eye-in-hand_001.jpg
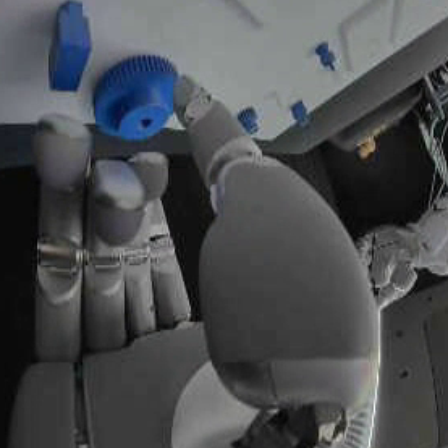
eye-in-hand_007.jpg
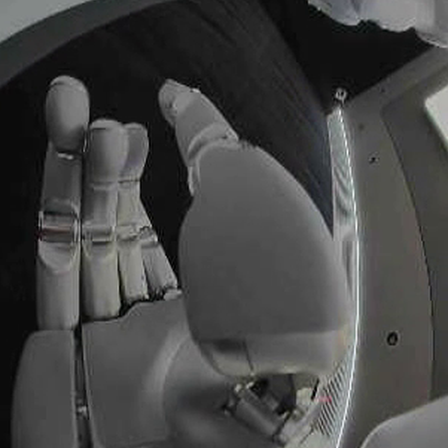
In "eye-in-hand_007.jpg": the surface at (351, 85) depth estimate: 231.7 cm
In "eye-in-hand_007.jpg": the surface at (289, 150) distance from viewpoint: 147.1 cm
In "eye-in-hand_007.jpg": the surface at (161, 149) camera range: 73.8 cm
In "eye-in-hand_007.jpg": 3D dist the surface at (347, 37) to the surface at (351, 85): 55.6 cm
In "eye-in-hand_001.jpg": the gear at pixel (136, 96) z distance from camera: 10.7 cm
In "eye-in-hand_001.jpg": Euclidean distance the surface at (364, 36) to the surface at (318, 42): 5.6 cm
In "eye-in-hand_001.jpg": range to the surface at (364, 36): 15.8 cm
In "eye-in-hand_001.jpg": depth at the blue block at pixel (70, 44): 5.3 cm
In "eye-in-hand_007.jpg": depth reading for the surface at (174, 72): 84.6 cm
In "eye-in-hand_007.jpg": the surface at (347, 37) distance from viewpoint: 192.1 cm
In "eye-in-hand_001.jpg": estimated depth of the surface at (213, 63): 13.7 cm
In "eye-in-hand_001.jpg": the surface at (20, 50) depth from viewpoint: 5.8 cm
